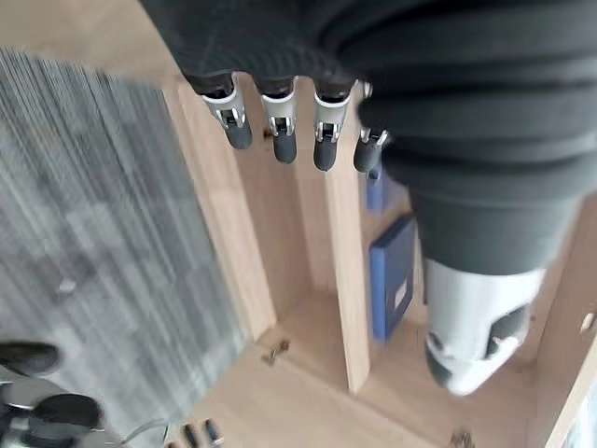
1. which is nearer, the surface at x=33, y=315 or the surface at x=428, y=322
The surface at x=428, y=322.
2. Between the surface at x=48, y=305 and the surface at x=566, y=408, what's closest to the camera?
The surface at x=566, y=408.
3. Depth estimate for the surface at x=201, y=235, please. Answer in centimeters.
80.9 centimetres.
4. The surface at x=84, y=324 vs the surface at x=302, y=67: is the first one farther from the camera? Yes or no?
Yes.
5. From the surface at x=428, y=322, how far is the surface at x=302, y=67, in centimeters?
7.5 centimetres.
